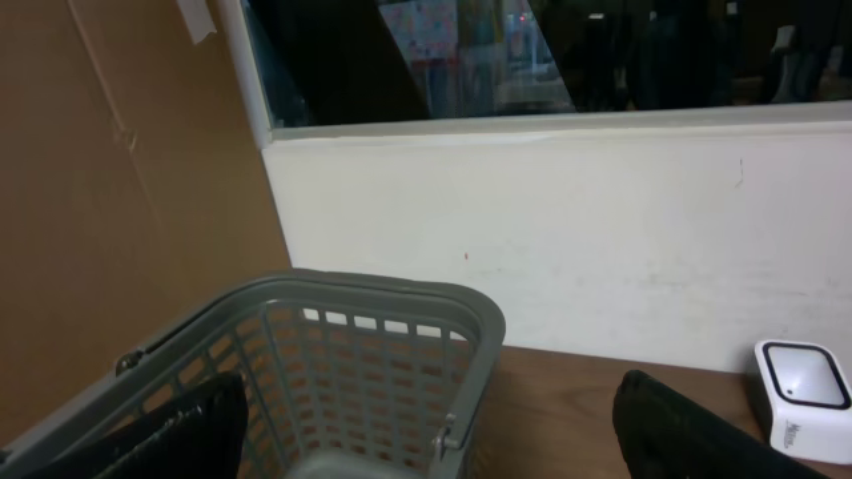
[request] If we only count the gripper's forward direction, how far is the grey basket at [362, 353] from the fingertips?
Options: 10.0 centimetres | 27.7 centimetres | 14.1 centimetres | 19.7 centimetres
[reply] 27.7 centimetres
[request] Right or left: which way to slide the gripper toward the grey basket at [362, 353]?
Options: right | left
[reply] left
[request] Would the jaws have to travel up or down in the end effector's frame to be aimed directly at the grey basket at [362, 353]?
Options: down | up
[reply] down
